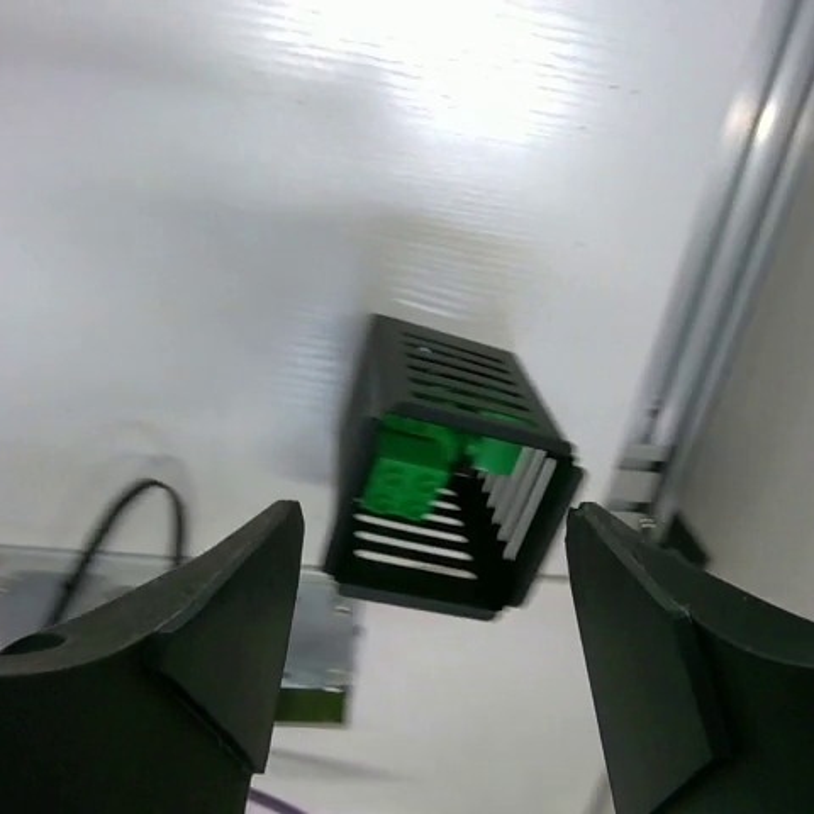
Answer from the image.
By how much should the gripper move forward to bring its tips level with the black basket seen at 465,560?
6.4cm
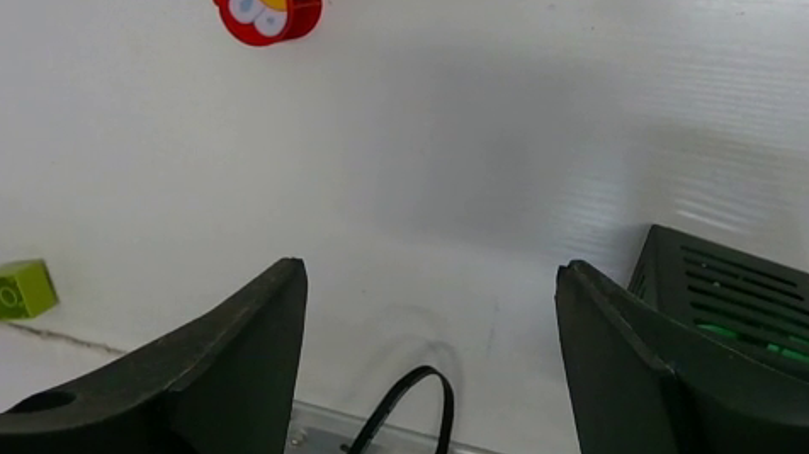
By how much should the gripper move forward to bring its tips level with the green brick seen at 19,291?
13.7cm
